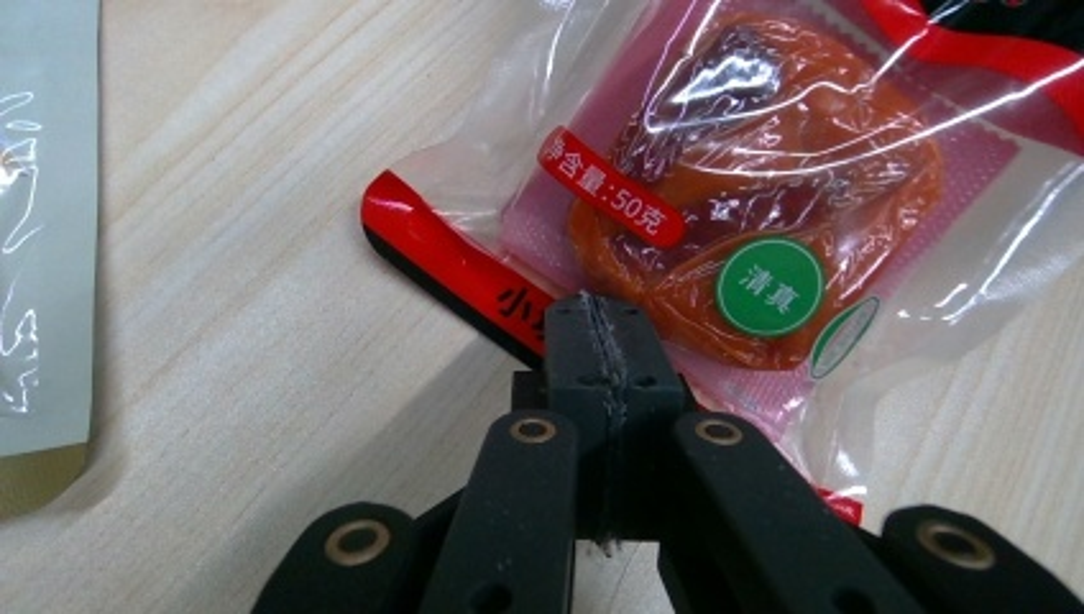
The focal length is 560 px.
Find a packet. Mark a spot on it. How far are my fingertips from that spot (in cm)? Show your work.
Where the fingertips would meet: pixel (589, 344), depth ≈ 11.4 cm
Packet: pixel (783, 170), depth ≈ 8.1 cm
Forward = object depth − fingertip depth = 8.1 − 11.4 = -3.3 cm
Right of the fingertips ≈ 2.6 cm
Down from the fingertips ≈ -2.8 cm
Distance = √(forward² + right² + down²) = √((-3.3)² + 2.6² + (-2.8)²) = 5.0 cm
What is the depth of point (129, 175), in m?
0.110
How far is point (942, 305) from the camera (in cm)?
13.3
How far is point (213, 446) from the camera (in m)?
0.100
